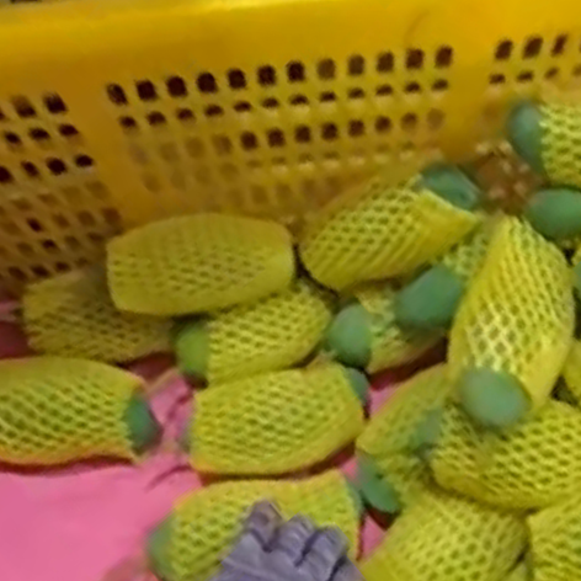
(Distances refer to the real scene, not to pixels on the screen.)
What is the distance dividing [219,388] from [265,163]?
159mm

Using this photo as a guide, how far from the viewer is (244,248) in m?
0.607

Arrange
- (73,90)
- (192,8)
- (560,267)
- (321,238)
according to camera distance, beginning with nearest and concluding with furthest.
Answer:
(192,8), (73,90), (560,267), (321,238)

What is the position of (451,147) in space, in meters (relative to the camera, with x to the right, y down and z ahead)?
(0.106, -0.094, 0.585)

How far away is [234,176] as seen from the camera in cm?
59.2

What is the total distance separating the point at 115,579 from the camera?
1.973 ft

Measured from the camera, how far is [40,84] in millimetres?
479

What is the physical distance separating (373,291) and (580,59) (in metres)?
0.212

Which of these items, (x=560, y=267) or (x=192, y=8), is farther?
(x=560, y=267)

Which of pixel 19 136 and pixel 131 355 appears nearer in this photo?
pixel 19 136

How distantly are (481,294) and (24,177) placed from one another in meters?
0.297

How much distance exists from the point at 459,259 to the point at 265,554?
223 mm

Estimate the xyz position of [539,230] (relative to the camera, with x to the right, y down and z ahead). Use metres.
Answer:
(0.158, -0.038, 0.561)

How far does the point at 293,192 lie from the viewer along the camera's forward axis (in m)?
0.633

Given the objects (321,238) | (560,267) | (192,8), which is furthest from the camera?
(321,238)

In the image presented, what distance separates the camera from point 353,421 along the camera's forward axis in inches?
24.38

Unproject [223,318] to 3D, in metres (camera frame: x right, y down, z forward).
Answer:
(-0.046, 0.019, 0.632)

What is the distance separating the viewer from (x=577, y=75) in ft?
1.749

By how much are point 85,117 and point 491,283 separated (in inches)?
10.17

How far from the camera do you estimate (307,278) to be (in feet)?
2.142

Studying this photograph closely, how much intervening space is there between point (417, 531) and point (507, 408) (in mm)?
120

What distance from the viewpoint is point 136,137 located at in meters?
0.548

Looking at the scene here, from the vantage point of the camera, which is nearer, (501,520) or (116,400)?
(501,520)
